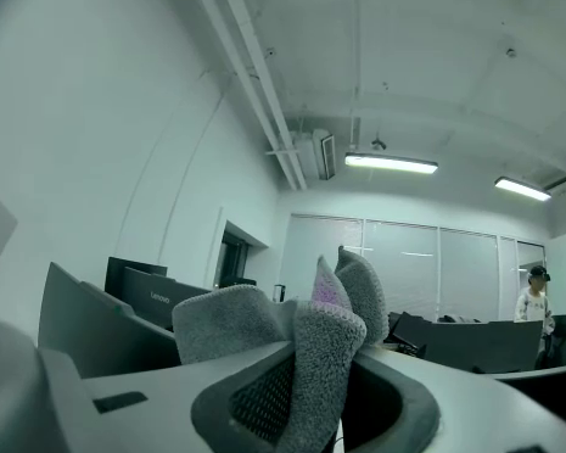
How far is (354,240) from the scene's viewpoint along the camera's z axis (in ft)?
8.412

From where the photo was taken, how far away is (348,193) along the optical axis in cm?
284.9

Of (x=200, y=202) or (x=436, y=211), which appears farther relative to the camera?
(x=436, y=211)

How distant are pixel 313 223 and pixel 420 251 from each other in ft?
5.572

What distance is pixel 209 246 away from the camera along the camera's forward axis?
66.66 inches

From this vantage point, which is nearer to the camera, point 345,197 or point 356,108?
point 356,108

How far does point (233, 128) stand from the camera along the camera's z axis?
1.893 m

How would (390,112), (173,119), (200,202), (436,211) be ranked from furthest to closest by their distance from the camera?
(436,211) > (390,112) > (200,202) > (173,119)

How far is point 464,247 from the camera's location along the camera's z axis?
1977mm

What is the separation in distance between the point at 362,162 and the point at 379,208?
87.8 cm

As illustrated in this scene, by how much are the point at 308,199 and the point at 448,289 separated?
8.533 ft

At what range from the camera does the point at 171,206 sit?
1.291 metres

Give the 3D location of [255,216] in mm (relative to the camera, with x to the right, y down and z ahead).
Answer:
(-373, -139, 2483)

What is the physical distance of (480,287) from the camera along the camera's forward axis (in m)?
1.692

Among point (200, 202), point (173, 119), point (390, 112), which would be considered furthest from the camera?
point (390, 112)

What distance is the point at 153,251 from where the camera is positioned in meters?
1.157

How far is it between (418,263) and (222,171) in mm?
2758

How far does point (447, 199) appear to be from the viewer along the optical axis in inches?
90.48

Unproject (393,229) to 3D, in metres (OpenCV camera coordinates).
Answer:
(1.643, 0.013, 2.434)

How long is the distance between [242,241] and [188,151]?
1.582m

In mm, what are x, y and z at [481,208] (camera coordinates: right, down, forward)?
(3289, -432, 2042)

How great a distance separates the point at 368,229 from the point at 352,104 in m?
1.768

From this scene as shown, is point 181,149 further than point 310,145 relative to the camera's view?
No
